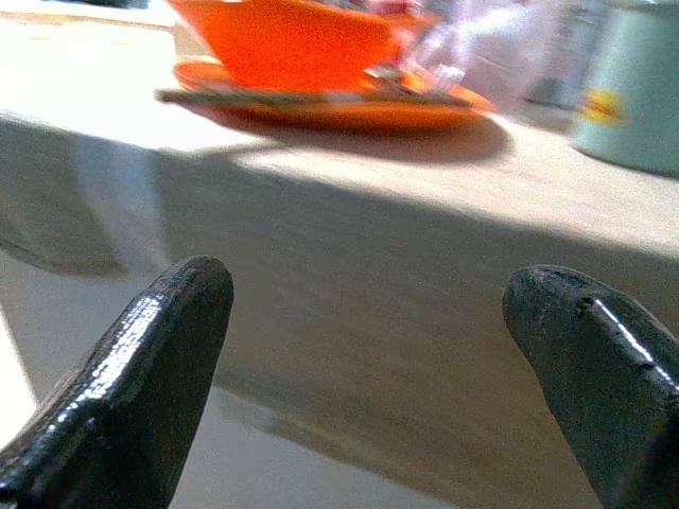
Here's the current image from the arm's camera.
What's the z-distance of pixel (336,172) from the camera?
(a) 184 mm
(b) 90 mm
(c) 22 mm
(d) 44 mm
(a)
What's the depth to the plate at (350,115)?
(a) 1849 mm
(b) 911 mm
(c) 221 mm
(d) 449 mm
(c)
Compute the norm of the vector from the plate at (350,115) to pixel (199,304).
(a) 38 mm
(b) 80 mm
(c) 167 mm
(c)
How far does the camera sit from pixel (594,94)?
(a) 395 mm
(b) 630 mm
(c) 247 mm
(c)
